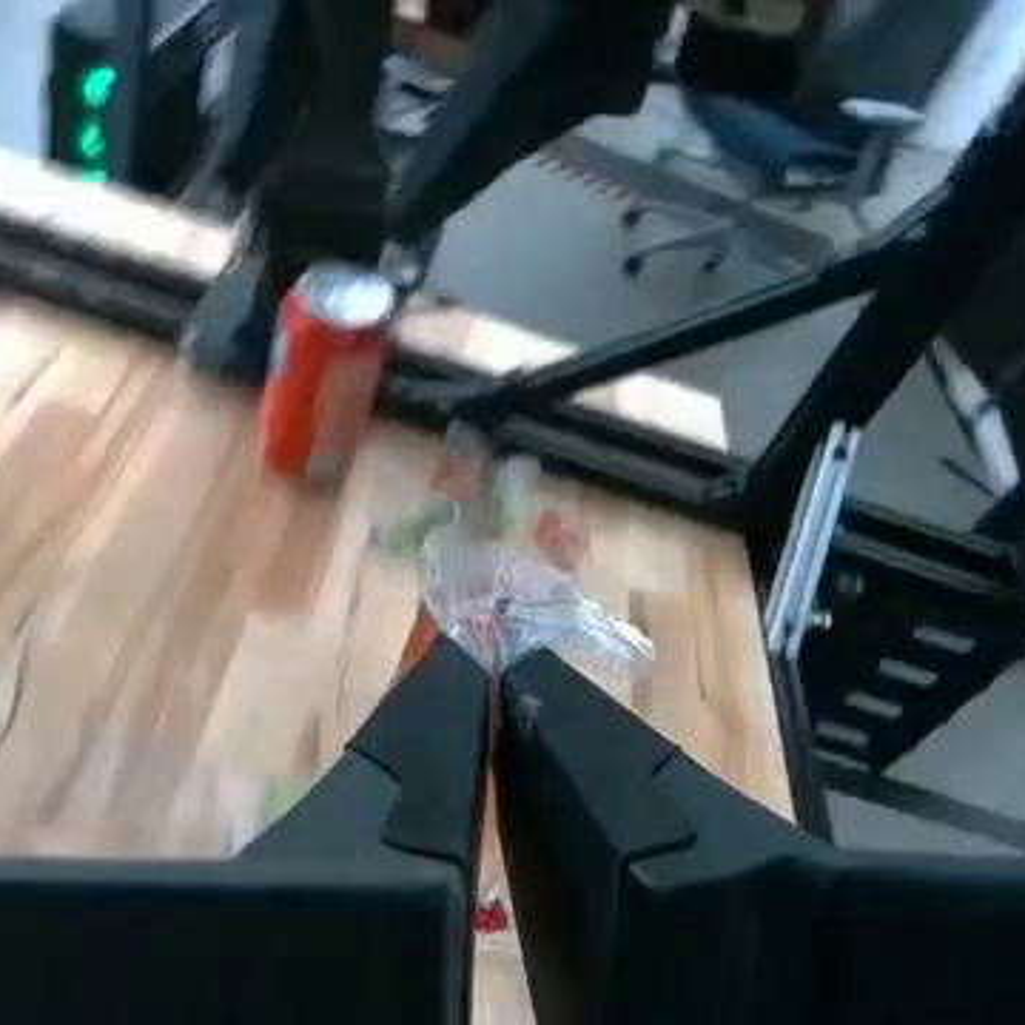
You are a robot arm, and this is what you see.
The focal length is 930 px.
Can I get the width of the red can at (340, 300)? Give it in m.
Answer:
0.062m.
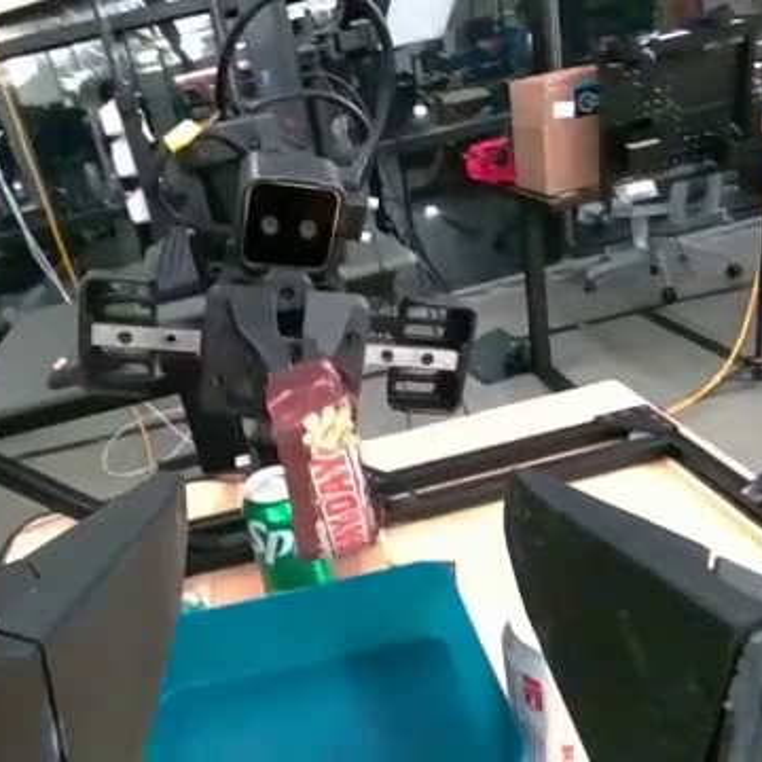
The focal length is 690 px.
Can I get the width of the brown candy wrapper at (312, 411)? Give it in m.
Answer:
0.025m.
